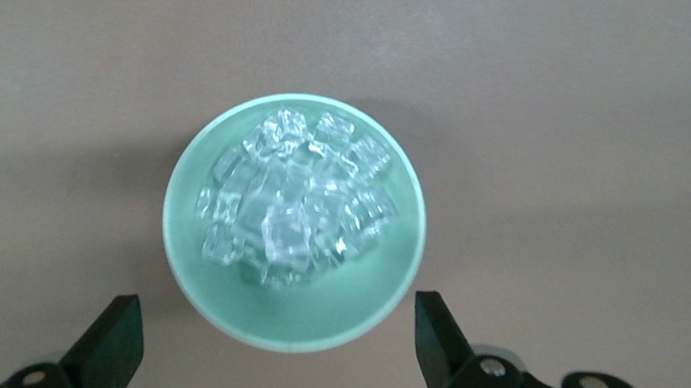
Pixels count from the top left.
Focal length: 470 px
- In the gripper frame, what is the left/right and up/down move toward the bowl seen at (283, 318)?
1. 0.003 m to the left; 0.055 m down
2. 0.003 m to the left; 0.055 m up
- 1
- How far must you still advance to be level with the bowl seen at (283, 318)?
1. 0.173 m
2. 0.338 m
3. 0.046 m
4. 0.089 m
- 4
